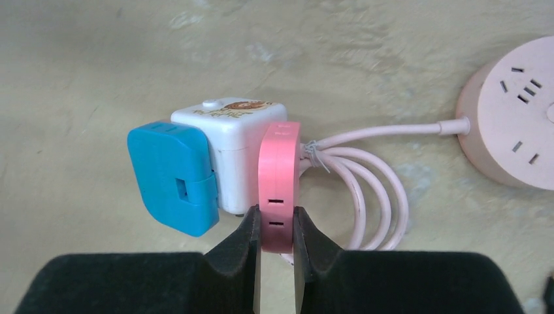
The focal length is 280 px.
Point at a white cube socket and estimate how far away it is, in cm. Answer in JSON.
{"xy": [233, 119], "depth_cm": 14.9}
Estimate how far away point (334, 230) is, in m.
0.228
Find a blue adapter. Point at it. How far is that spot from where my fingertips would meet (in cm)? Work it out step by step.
Where the fingertips would meet: at (278, 211), depth ≈ 14.8 cm
Blue adapter: at (166, 145), depth ≈ 14.7 cm
Ahead = object depth - fingertip depth = 14.7 - 14.8 = -0.1 cm
Right of the fingertips ≈ -5.8 cm
Down from the fingertips ≈ -3.4 cm
Total distance = √(ahead² + right² + down²) = √((-0.1)² + (-5.8)² + (-3.4)²) = 6.7 cm
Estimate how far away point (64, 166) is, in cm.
26.2
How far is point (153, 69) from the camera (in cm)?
25.2
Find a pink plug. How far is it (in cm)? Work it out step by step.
Pixel: (279, 148)
Edge pixels: (258, 186), (298, 188)
Size in pixels = √((298 - 258)² + (188 - 186)²) = 40 px
Physical size ≈ 1.8 cm
Depth = focal length · physical size / size in pixels = 280 · 1.8 / 40 = 12.6 cm
